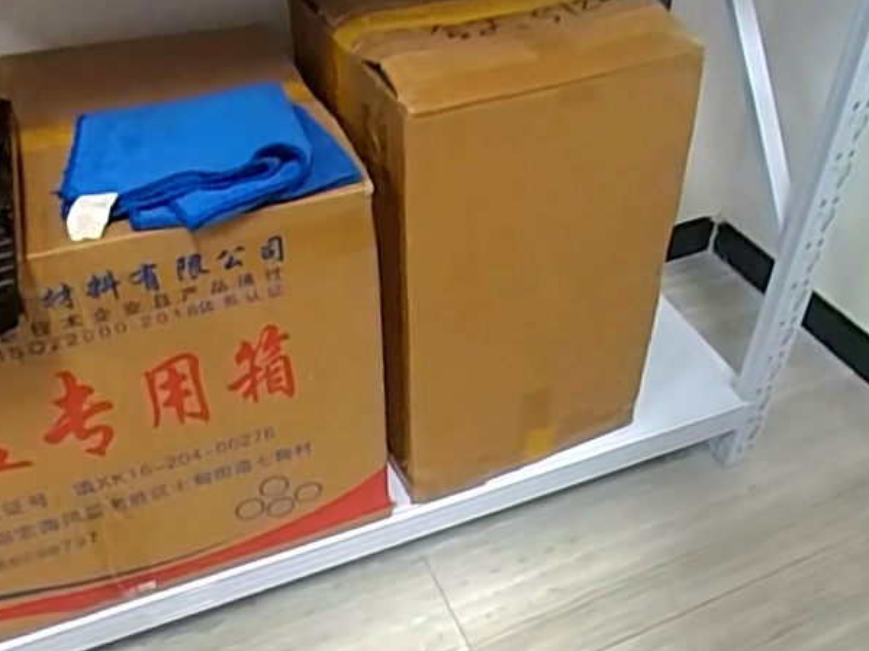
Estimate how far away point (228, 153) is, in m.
0.771
